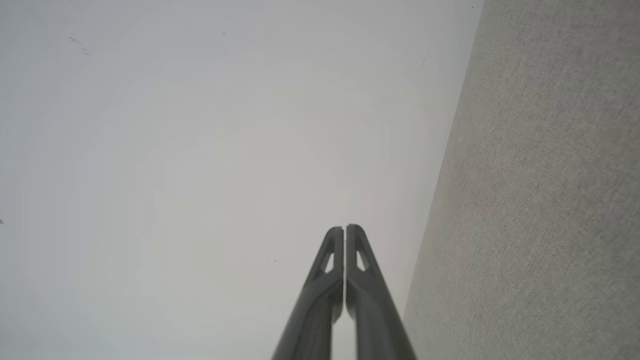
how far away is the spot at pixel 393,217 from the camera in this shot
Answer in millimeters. 646 mm
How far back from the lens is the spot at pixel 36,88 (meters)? 0.541 m
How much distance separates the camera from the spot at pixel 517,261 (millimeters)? 207 mm
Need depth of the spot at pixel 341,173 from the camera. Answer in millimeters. 604 mm
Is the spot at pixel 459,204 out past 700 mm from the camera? no
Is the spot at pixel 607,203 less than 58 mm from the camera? no
